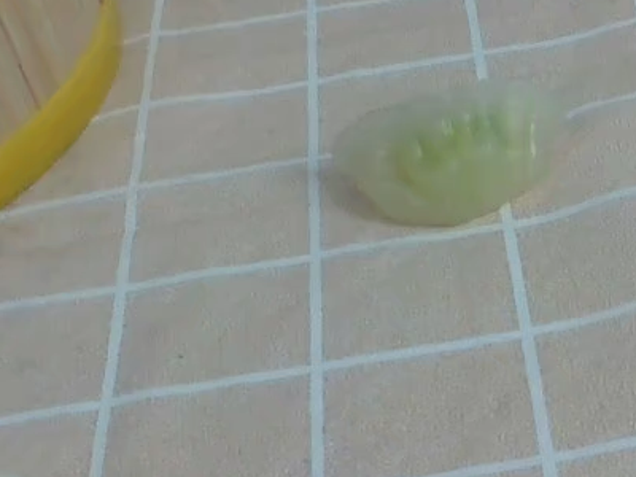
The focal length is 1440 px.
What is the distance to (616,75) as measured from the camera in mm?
393

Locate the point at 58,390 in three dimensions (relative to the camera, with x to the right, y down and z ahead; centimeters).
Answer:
(-6.0, 3.5, 34.2)

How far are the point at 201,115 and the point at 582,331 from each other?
150 mm

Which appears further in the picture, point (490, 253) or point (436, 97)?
point (436, 97)

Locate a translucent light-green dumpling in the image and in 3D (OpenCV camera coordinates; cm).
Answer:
[453,153], at (3.3, -2.1, 35.5)

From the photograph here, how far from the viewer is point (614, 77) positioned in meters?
0.393

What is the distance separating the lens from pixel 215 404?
1.071 ft

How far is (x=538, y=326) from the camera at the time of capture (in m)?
0.323

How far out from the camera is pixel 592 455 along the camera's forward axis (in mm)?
289

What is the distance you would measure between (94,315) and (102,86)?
0.327ft

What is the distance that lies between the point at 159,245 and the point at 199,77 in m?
0.078

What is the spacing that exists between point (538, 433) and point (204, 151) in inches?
5.86

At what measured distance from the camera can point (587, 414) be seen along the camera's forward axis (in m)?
0.298

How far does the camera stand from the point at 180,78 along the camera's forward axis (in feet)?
1.441

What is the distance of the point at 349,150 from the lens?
1.271ft

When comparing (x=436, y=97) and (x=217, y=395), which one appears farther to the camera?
(x=436, y=97)

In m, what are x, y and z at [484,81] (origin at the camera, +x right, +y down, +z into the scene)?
(0.047, -0.044, 0.406)
